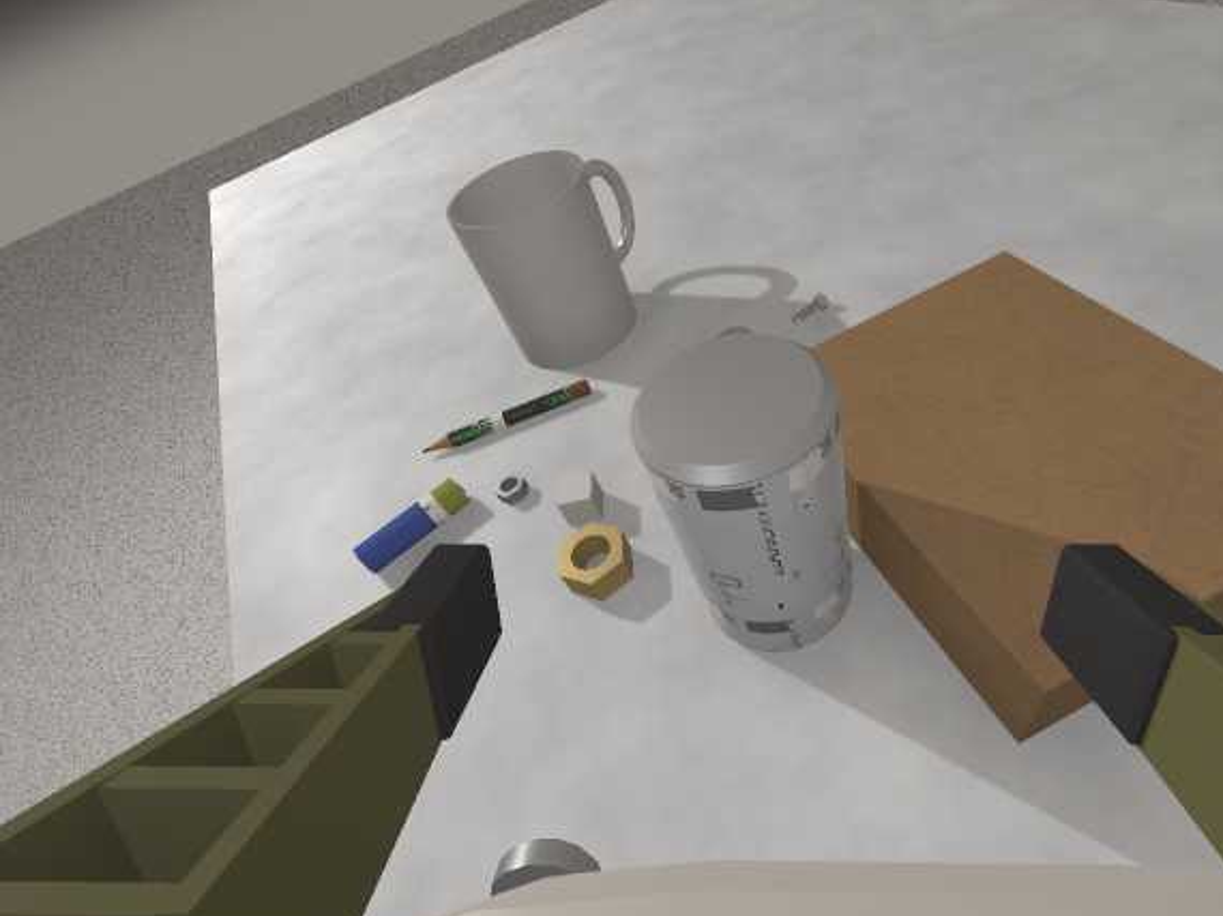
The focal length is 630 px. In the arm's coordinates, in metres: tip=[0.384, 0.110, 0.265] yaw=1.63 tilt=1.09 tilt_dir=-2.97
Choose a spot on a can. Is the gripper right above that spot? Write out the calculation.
Can: at (752, 483)
Going straight down, the gripper lands at: (838, 828)
Error right in the image: about -0.008 m
Error up in the image: about 0.067 m
Image right, in the arm's axes = (cos(yaw), sin(yaw)) = (cos(1.63), sin(1.63)) = (-0.059, 0.998)
Image up, in the arm's axes = (-sin(yaw), cos(yaw)) = (-0.998, -0.059)
Move = error right * image right + error up * image up = -0.008 * (-0.059, 0.998) + 0.067 * (-0.998, -0.059) = (-0.066, -0.012) m
New position = tip + move = (0.384, 0.110) + (-0.066, -0.012) = (0.318, 0.098) m
Distance to move = sqrt((-0.066)^2 + (-0.012)^2) = 0.067 m
Lined up (within 0.02 m)? 0.067 >= 0.02, so no
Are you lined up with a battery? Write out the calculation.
Battery: at (410, 526)
Going straight down, the gripper lands at: (838, 828)
Error right in the image: about -0.211 m
Error up in the image: about 0.156 m
Image right, in the arm's axes = (cos(yaw), sin(yaw)) = (cos(1.63), sin(1.63)) = (-0.059, 0.998)
Image up, in the arm's axes = (-sin(yaw), cos(yaw)) = (-0.998, -0.059)
Move = error right * image right + error up * image up = -0.211 * (-0.059, 0.998) + 0.156 * (-0.998, -0.059) = (-0.143, -0.220) m
New position = tip + move = (0.384, 0.110) + (-0.143, -0.220) = (0.241, -0.110) m
Distance to move = sqrt((-0.143)^2 + (-0.220)^2) = 0.262 m
Lined up (within 0.02 m)? 0.262 >= 0.02, so no
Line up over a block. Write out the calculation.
Block: at (580, 498)
Going straight down, the gripper lands at: (838, 828)
Error right in the image: about -0.109 m
Error up in the image: about 0.155 m
Image right, in the arm's axes = (cos(yaw), sin(yaw)) = (cos(1.63), sin(1.63)) = (-0.059, 0.998)
Image up, in the arm's axes = (-sin(yaw), cos(yaw)) = (-0.998, -0.059)
Move = error right * image right + error up * image up = -0.109 * (-0.059, 0.998) + 0.155 * (-0.998, -0.059) = (-0.148, -0.118) m
New position = tip + move = (0.384, 0.110) + (-0.148, -0.118) = (0.236, -0.008) m
Distance to move = sqrt((-0.148)^2 + (-0.118)^2) = 0.189 m
Lined up before the move (within 0.02 m)? 0.189 >= 0.02, so no
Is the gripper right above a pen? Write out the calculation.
Pen: at (513, 417)
Going straight down, the gripper lands at: (838, 828)
Error right in the image: about -0.169 m
Error up in the image: about 0.239 m
Image right, in the arm's axes = (cos(yaw), sin(yaw)) = (cos(1.63), sin(1.63)) = (-0.059, 0.998)
Image up, in the arm's axes = (-sin(yaw), cos(yaw)) = (-0.998, -0.059)
Move = error right * image right + error up * image up = -0.169 * (-0.059, 0.998) + 0.239 * (-0.998, -0.059) = (-0.229, -0.183) m
New position = tip + move = (0.384, 0.110) + (-0.229, -0.183) = (0.155, -0.073) m
Distance to move = sqrt((-0.229)^2 + (-0.183)^2) = 0.293 m
Lined up (within 0.02 m)? 0.293 >= 0.02, so no
